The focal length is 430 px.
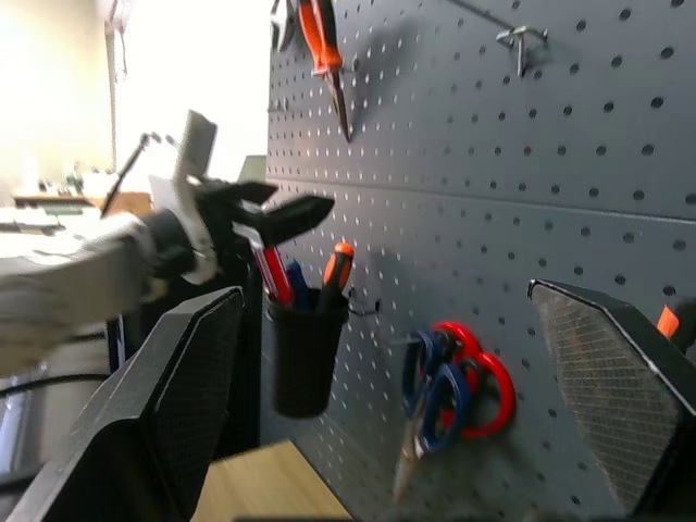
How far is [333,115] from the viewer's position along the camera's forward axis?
1.572ft

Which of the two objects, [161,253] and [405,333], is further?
[405,333]

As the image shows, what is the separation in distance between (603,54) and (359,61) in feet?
0.812

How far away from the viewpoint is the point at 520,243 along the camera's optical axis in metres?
0.288

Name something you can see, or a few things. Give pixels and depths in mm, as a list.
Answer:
- screwdriver [338, 264]: 405 mm
- blue-handled scissors [430, 385]: 352 mm

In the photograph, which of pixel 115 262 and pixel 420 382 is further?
pixel 420 382

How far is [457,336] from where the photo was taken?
0.331 m

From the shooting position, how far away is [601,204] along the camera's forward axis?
24.3cm

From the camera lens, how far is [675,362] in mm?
67

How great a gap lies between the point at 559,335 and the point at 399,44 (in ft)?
1.146

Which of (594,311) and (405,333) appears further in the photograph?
(405,333)

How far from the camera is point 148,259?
11.40 inches

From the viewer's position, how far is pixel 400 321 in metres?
0.402

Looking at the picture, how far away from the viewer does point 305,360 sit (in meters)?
0.402

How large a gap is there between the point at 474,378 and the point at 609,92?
0.204m

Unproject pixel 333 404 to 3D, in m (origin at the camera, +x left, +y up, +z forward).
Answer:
(0.012, -0.177, 0.532)

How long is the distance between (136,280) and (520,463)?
11.51 inches

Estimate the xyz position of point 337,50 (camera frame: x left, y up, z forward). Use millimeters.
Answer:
(5, 209, 423)
